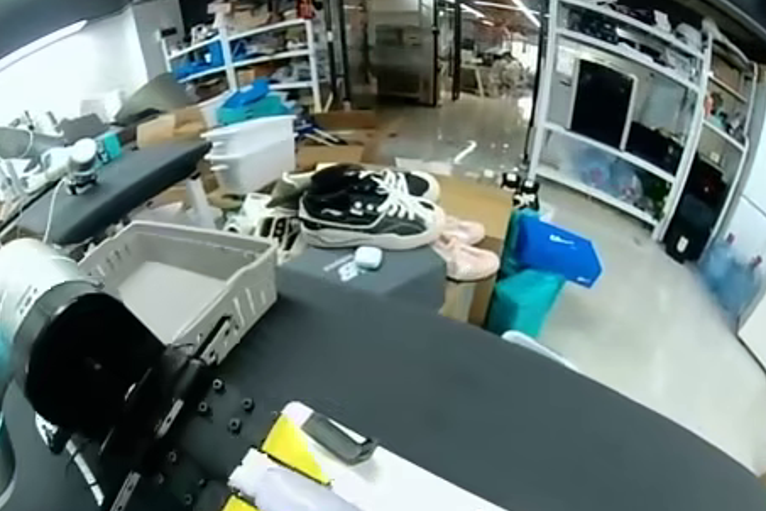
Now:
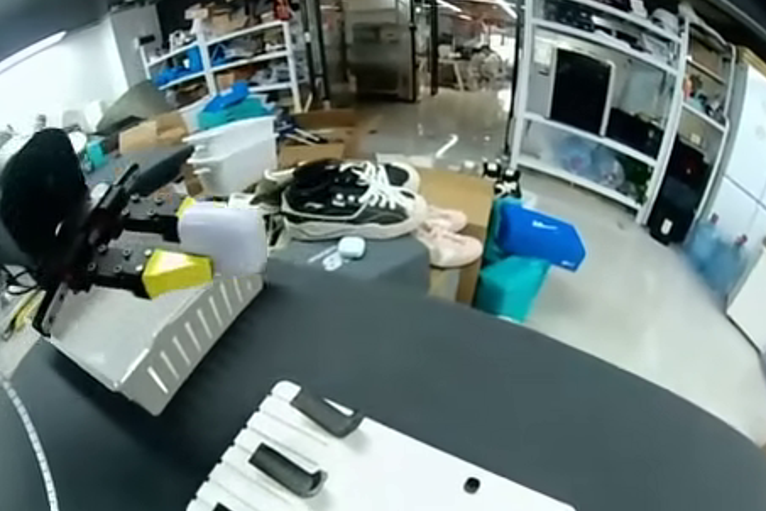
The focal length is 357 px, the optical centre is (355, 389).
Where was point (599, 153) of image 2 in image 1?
[618, 166]
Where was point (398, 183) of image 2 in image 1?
[417, 193]
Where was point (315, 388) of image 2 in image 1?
[327, 412]
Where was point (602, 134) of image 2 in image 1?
[622, 148]
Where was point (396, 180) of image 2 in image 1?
[416, 189]
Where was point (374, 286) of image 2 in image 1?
[389, 303]
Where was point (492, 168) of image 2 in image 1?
[511, 178]
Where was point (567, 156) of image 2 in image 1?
[586, 169]
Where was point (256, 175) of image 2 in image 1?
[273, 174]
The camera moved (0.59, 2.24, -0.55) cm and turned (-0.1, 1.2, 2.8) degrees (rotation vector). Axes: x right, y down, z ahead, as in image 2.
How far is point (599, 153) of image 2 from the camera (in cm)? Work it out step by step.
In image 1: (618, 166)
Lens distortion: too large to triangulate
Depth by eye ≈ 181.7 cm
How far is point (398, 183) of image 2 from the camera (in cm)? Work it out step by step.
In image 1: (417, 193)
Lens distortion: too large to triangulate
Depth by eye ≈ 67.6 cm
